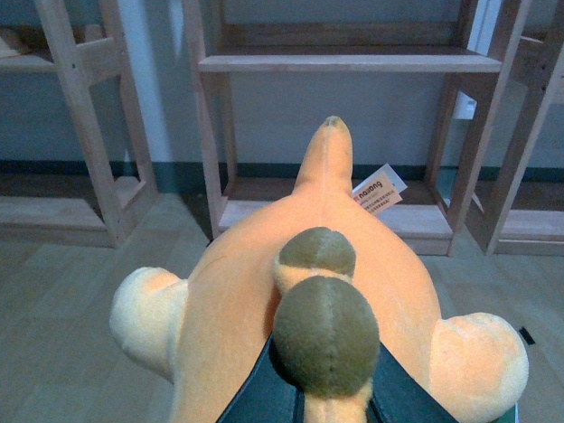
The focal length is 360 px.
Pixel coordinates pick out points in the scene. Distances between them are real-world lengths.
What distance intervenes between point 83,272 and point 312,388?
3.312 ft

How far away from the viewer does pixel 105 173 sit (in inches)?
37.39

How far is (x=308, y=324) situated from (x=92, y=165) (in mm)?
995

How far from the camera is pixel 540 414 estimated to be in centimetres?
61.6

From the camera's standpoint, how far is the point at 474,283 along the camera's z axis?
865 mm

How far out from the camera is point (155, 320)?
161mm

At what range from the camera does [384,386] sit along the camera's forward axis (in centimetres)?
6.5

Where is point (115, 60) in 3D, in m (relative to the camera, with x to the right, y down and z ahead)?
(-0.460, -0.418, 0.989)

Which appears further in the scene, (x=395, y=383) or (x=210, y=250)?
(x=210, y=250)

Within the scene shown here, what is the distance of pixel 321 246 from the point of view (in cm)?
9.0

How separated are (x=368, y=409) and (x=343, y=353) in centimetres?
1.1

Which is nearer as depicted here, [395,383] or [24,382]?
[395,383]

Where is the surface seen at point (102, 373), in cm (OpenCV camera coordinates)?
(-34.4, 31.1, 68.0)

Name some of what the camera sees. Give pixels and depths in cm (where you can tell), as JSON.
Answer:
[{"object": "plush", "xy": [319, 257], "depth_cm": 8.8}, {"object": "shelf", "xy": [349, 62]}]

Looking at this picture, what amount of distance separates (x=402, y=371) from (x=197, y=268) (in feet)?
0.383

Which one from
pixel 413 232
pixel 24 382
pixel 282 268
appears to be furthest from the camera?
pixel 413 232

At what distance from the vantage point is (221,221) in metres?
1.021

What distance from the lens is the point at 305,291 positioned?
0.244ft
